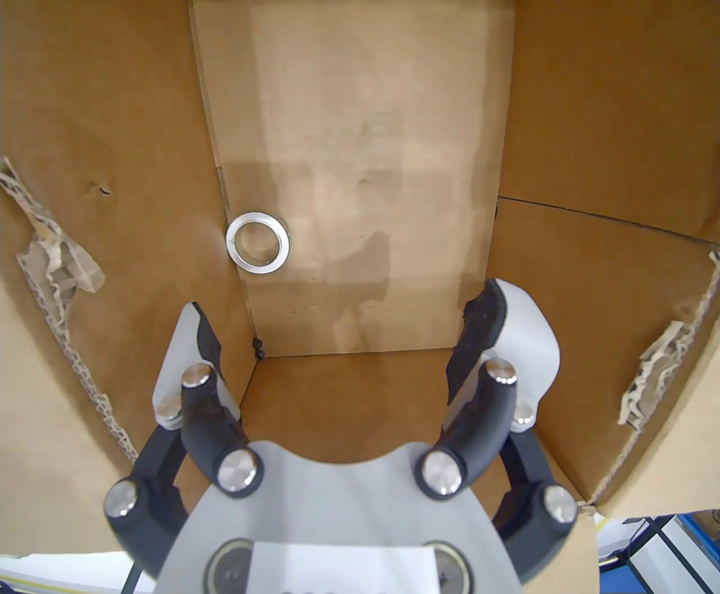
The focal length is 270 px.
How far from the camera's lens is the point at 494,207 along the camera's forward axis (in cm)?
21.4

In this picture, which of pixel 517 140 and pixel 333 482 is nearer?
pixel 333 482

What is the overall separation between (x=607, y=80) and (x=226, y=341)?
267 millimetres

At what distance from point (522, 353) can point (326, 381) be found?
0.607 feet

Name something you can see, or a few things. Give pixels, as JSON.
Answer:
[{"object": "ring", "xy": [258, 242]}]

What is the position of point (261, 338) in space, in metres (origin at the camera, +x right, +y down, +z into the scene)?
(-0.080, 0.048, 0.258)

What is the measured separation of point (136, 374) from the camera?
0.112m

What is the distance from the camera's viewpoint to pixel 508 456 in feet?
0.245

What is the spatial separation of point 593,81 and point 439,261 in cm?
14.6

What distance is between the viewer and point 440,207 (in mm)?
214

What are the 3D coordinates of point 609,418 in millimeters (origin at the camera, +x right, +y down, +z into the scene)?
(134, 66, 123)

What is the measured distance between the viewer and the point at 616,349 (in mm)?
118

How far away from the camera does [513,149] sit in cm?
18.3

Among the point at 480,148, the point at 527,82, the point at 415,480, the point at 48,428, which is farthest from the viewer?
the point at 480,148

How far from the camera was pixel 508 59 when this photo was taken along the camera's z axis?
17.1 centimetres

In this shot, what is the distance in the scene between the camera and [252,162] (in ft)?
0.652

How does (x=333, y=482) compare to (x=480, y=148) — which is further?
(x=480, y=148)

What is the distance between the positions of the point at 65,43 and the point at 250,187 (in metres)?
0.128
